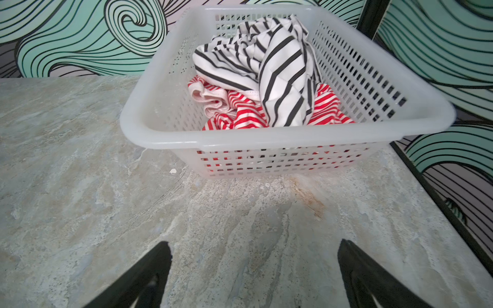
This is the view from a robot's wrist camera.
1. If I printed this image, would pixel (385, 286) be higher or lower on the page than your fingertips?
lower
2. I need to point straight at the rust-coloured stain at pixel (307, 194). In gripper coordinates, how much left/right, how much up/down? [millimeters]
right 69 and down 48
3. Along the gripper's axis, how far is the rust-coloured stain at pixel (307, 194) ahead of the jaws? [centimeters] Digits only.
10.4
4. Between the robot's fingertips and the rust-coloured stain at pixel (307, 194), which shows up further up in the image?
the rust-coloured stain at pixel (307, 194)
